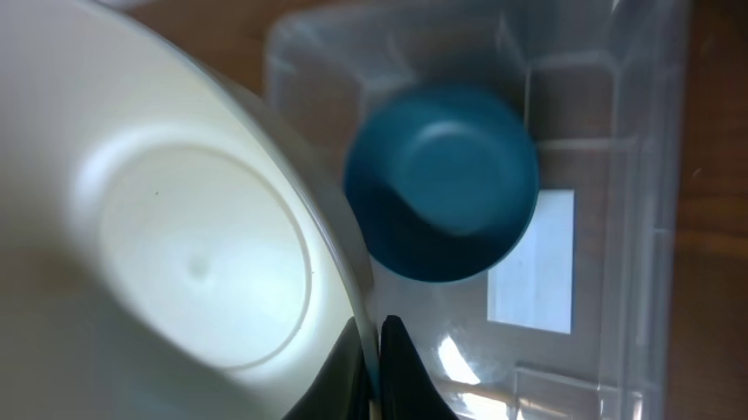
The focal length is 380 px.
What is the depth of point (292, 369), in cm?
14.2
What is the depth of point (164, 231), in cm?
14.4
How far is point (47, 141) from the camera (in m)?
0.134
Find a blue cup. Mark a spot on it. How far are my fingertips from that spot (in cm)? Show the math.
Where the fingertips would meet: at (369, 347), depth ≈ 9.5 cm
Blue cup: at (442, 184), depth ≈ 35.4 cm
Ahead = object depth − fingertip depth = 35.4 − 9.5 = 25.9 cm
Right of the fingertips ≈ 6.7 cm
Down from the fingertips ≈ -5.7 cm
Total distance = √(ahead² + right² + down²) = √(25.9² + 6.7² + (-5.7)²) = 27.4 cm
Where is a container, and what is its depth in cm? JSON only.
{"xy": [577, 58], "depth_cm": 31.3}
